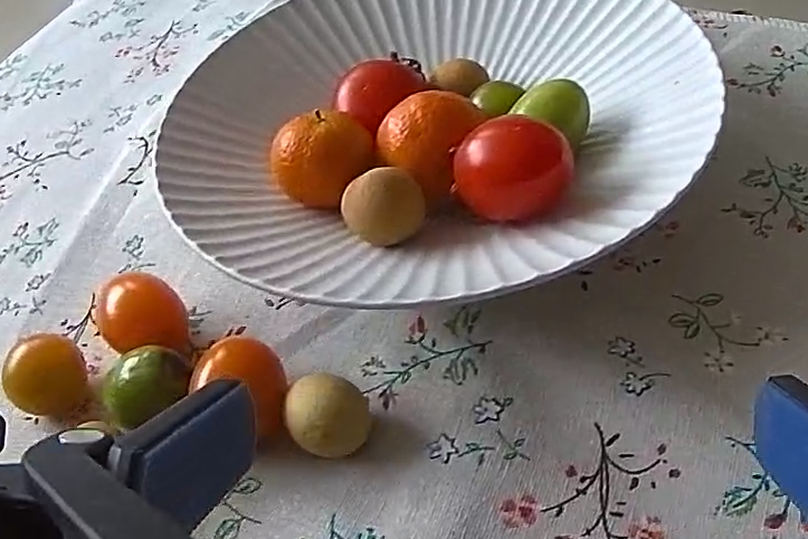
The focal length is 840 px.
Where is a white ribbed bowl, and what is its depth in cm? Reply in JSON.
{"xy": [624, 60], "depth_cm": 32.0}
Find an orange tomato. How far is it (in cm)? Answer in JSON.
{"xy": [143, 312], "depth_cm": 25.3}
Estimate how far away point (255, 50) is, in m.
0.341
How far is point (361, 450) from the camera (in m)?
0.233
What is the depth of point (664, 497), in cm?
21.7
